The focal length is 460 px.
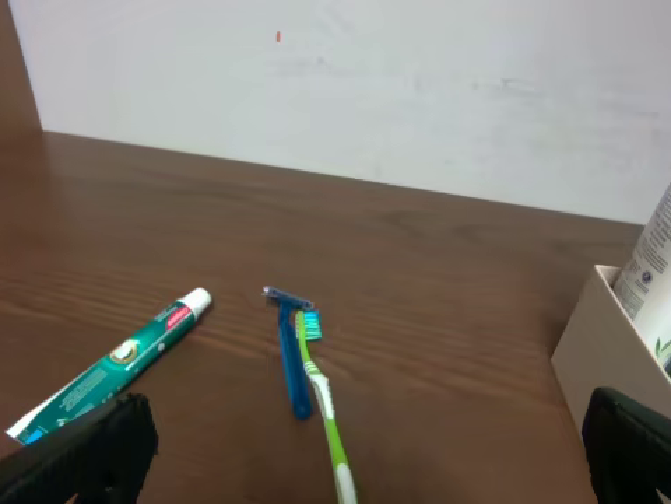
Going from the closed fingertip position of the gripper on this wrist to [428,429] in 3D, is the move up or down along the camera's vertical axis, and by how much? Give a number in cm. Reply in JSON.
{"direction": "down", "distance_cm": 8.1}

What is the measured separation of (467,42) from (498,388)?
15.09 inches

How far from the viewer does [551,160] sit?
0.555 metres

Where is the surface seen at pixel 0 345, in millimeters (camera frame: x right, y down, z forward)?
(-234, 65, 328)

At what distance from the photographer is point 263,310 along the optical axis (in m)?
0.379

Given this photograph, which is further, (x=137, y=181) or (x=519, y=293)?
(x=137, y=181)

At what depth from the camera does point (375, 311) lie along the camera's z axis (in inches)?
15.30

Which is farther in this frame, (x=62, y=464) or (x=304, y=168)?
(x=304, y=168)

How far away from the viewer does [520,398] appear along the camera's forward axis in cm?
31.7

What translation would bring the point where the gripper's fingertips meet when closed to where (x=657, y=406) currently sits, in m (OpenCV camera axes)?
(0.155, 0.042, 0.118)

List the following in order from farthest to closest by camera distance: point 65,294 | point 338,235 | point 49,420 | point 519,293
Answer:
1. point 338,235
2. point 519,293
3. point 65,294
4. point 49,420

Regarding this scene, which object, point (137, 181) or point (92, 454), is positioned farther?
point (137, 181)

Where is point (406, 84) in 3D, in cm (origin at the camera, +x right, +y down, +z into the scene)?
(8.6, -20.2, 54.4)

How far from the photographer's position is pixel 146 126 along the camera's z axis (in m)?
0.644

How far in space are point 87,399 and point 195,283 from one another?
14.2 centimetres

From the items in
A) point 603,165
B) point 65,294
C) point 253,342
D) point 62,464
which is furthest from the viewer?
point 603,165

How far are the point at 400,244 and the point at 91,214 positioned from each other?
329mm

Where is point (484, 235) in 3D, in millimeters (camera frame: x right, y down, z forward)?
(173, -19, 517)

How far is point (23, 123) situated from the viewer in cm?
65.1

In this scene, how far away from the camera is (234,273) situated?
0.420 meters

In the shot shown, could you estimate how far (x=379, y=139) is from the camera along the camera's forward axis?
0.586m

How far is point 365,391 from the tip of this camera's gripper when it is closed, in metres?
0.227

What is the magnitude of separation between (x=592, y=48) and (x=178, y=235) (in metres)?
0.488

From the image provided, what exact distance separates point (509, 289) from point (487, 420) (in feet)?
0.545

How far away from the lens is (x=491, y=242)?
1.657ft

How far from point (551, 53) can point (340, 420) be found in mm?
455

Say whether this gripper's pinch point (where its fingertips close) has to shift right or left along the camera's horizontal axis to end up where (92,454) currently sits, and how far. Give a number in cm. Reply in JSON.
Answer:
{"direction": "left", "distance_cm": 4.4}
